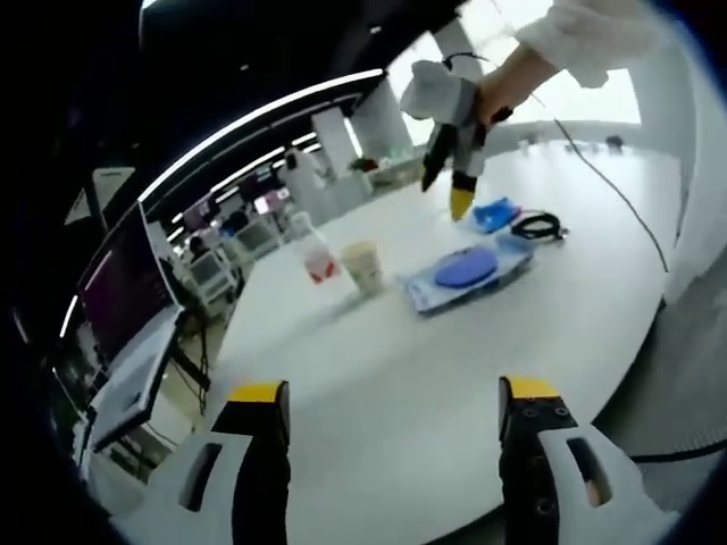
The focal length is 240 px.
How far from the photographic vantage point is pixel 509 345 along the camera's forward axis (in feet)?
0.76

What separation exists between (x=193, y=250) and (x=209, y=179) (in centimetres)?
350.5

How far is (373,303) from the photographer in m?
0.40

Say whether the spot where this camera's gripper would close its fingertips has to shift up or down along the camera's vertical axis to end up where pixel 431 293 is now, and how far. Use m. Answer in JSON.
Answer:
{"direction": "up", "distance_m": 0.029}

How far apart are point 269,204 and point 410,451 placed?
11.657ft

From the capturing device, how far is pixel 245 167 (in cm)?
453.0

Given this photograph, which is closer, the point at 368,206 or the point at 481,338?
the point at 481,338

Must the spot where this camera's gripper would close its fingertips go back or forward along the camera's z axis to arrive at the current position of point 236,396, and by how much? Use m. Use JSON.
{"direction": "back", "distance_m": 0.041}

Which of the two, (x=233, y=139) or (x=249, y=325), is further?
(x=233, y=139)

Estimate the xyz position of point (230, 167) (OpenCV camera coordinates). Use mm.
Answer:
(-3716, -2626, 4335)

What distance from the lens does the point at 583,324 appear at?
20.3cm

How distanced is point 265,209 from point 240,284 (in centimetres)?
111.9

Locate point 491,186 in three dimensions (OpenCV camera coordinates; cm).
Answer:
(35.3, -31.5, 72.9)

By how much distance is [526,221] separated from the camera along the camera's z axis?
0.43 meters

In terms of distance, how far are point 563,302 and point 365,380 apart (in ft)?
0.86

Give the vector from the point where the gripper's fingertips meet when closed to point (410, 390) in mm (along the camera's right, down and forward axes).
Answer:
(27, 66, 110)

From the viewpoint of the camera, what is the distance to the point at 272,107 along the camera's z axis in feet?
9.66

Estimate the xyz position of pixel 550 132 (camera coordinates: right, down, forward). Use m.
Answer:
(1.698, -1.534, 1.742)

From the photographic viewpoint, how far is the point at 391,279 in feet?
1.46

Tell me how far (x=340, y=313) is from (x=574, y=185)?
28.47 inches

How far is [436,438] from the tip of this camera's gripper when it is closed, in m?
0.12

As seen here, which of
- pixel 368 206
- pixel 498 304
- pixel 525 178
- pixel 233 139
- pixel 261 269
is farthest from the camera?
pixel 233 139

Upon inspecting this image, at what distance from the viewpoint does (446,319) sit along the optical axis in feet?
1.00

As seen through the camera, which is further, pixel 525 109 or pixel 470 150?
pixel 525 109

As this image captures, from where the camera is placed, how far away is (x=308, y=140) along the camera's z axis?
16.387 ft

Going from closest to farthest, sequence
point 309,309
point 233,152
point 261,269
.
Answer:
point 309,309 → point 261,269 → point 233,152

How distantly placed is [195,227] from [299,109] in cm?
325.5
